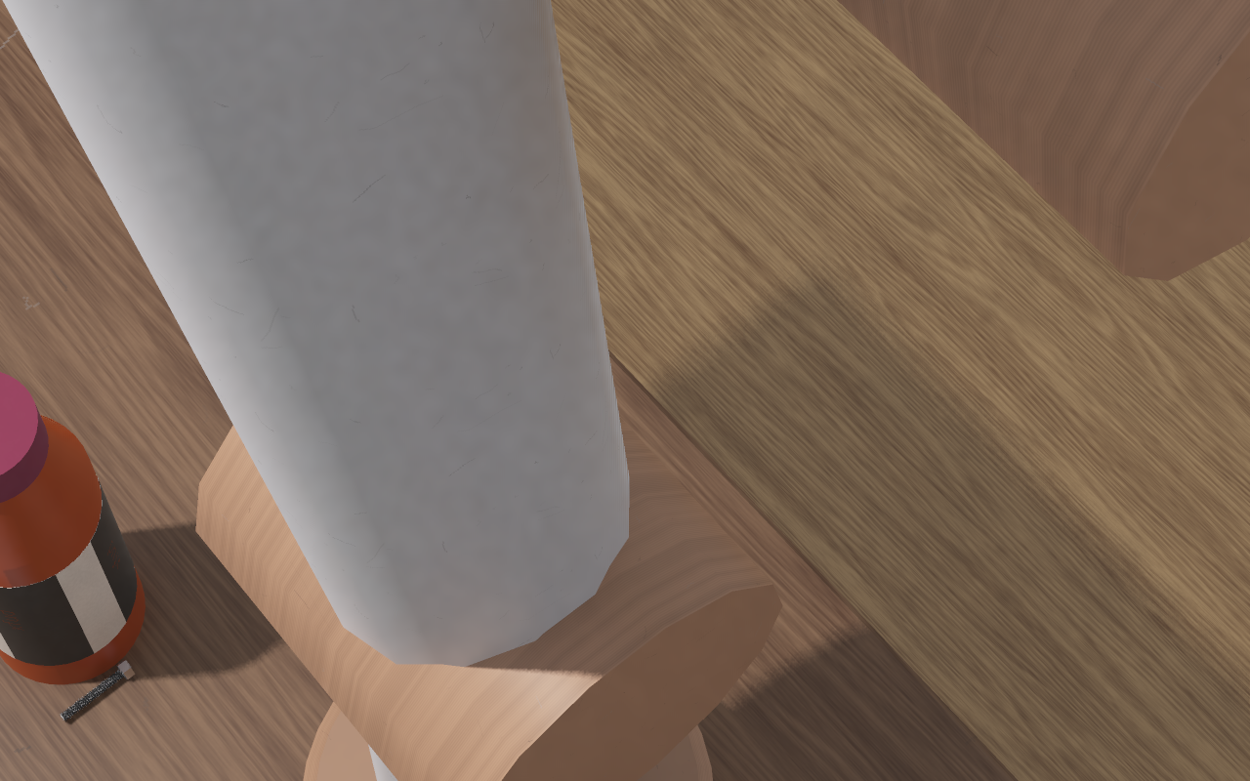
<question>Given 33 cm, is the bolt at (102, 686) nearer the camera than that? (yes/no)</question>
<answer>no</answer>
<question>Compare the depth of the spot at pixel (271, 342) and the spot at pixel (550, 446). Which is farther?</question>
<answer>spot at pixel (550, 446)</answer>
<question>Estimate how far the spot at pixel (929, 518) lies from the bolt at (102, 686) in the physical scene. Give it in centimetres.</question>
<answer>107.2</answer>
<question>Guess how far the spot at pixel (929, 518) is from the lens. Give it in centimetres.</question>
<answer>168.2</answer>
<question>The spot at pixel (271, 342) from the spot at pixel (17, 513), distance in centimetres?</question>
<answer>28.9</answer>
<question>what depth is the spot at pixel (89, 58) at
Give it in centimetres.</question>
<answer>25.8</answer>
